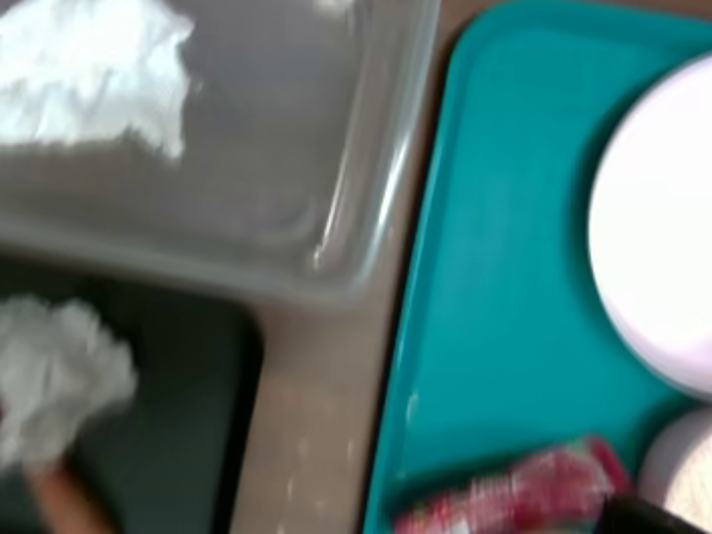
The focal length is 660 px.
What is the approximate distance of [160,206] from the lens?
349 millimetres

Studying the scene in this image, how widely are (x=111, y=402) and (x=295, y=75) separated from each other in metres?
0.204

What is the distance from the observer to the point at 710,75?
0.375m

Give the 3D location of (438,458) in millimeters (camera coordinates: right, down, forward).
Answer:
(46, 109, 378)

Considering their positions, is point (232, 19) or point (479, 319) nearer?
point (232, 19)

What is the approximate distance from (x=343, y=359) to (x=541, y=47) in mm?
202

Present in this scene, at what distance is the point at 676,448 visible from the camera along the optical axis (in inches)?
14.77

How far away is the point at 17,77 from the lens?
0.322m

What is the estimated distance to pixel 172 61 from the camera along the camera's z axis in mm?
335

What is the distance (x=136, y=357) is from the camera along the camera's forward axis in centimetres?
34.9

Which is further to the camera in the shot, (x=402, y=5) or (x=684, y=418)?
(x=684, y=418)

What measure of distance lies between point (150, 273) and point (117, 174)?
2.21 inches

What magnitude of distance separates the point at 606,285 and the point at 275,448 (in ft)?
0.672

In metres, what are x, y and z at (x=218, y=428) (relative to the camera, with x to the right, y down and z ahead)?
(-0.077, 0.091, 0.359)

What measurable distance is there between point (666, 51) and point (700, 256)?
11.5 cm

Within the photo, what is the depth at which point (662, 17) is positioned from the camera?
14.44 inches

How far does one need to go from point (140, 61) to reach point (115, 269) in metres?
0.110

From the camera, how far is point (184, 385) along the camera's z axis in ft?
1.162

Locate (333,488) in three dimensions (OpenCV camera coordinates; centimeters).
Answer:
(-1.3, 12.7, 37.2)

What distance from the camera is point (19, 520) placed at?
13.63 inches

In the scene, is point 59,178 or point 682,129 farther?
point 682,129
